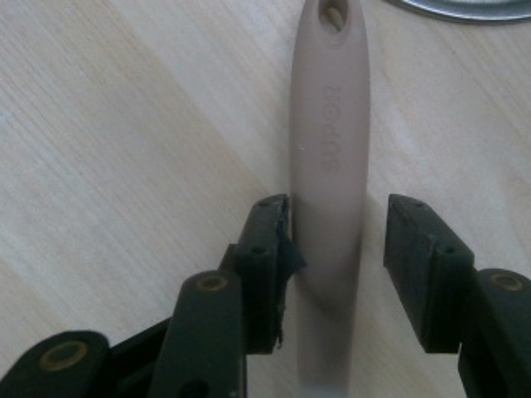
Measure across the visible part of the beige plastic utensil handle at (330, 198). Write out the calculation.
Real size ≈ 1.9 cm
Opposite edges: (292, 198), (364, 198)
Size in pixels = 364 - 292 = 72 px
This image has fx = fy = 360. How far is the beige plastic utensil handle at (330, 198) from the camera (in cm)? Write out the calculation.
Depth = focal length * real size / size in pixels = 360 * 1.9 / 72 = 9.5 cm
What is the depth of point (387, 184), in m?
0.127
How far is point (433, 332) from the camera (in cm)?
7.4
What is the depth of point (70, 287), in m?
0.122
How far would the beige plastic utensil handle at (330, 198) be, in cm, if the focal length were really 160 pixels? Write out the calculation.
Depth = focal length * real size / size in pixels = 160 * 1.9 / 72 = 4.2 cm
